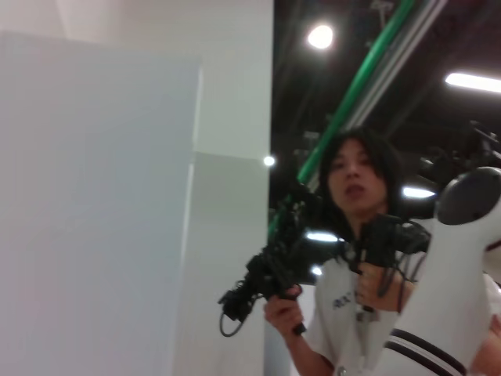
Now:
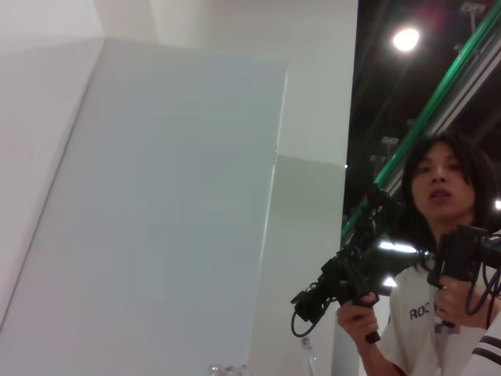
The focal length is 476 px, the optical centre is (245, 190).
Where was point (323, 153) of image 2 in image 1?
[246, 150]
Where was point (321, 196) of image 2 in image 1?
[246, 192]
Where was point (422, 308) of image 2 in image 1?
[344, 298]
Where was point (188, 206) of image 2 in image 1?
[100, 213]
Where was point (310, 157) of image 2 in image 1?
[233, 154]
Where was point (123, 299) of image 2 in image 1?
[30, 319]
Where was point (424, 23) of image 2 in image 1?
[337, 20]
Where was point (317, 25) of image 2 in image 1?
[234, 22]
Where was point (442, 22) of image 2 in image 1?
[354, 20]
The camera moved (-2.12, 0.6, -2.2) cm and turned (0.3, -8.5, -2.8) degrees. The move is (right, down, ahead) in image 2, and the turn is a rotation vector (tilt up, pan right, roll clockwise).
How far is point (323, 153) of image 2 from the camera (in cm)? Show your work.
In image 1: (246, 150)
Lens distortion: small
Corrected for the turn = (246, 150) rotated by (-0.3, 8.5, 2.8) degrees = (319, 154)
Shift in x = 319 - 323 = -4 px, too small to triangulate
Depth ≈ 245.3 cm
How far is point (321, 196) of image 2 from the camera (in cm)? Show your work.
In image 1: (246, 192)
Lens distortion: small
Corrected for the turn = (246, 192) rotated by (-0.3, 8.5, 2.8) degrees = (317, 196)
Shift in x = 317 - 321 = -4 px, too small to triangulate
Depth ≈ 234.4 cm
